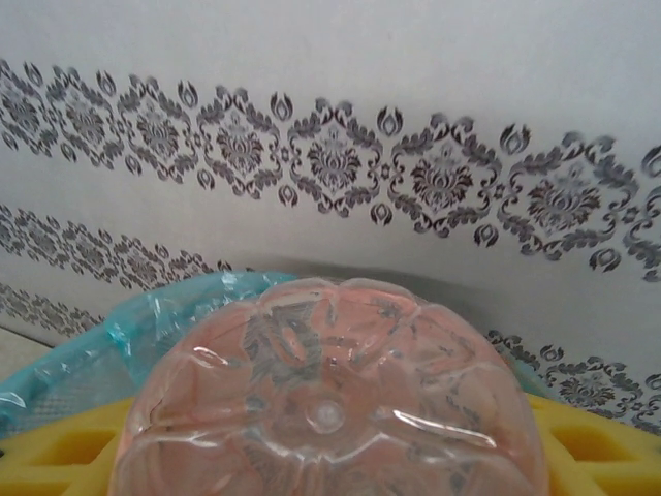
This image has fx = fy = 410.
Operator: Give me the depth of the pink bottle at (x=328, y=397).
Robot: 70 mm.
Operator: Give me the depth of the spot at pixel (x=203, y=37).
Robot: 210 mm.
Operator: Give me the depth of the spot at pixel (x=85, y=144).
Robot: 288 mm.
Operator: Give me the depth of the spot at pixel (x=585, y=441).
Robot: 71 mm.
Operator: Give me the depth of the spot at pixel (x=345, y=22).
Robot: 182 mm.
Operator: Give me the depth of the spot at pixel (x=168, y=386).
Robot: 69 mm.
